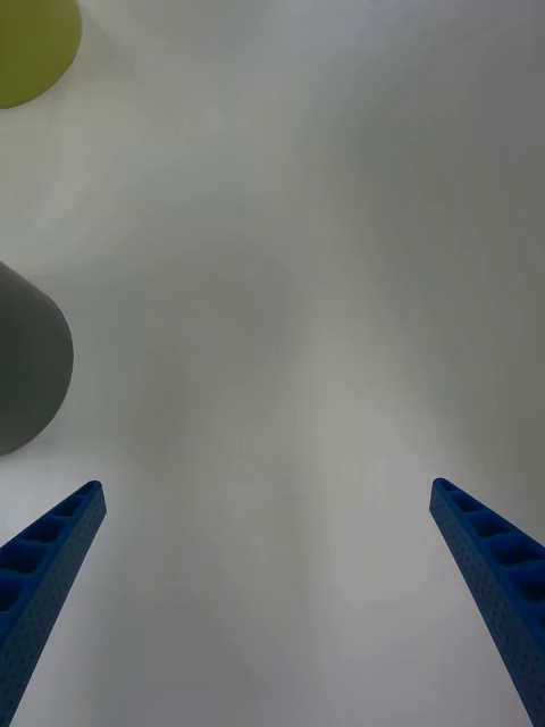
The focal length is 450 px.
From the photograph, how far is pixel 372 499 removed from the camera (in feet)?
1.068

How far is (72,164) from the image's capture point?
40.8 cm

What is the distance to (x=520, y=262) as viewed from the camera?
0.342 meters

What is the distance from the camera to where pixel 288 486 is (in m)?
0.336

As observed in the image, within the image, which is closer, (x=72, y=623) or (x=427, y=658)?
(x=427, y=658)

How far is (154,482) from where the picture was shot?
0.353m

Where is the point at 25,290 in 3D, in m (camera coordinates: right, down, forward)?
(-0.179, -0.055, 0.324)

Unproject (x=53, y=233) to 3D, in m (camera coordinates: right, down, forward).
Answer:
(-0.196, -0.120, 0.401)

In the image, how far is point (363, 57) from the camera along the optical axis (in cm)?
38.0

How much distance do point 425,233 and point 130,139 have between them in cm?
27.4

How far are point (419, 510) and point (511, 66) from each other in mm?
367

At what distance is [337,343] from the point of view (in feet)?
1.143

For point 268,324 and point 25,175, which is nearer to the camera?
point 268,324

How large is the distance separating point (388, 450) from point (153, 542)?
195 mm

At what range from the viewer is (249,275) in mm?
366

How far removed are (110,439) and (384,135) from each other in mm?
338
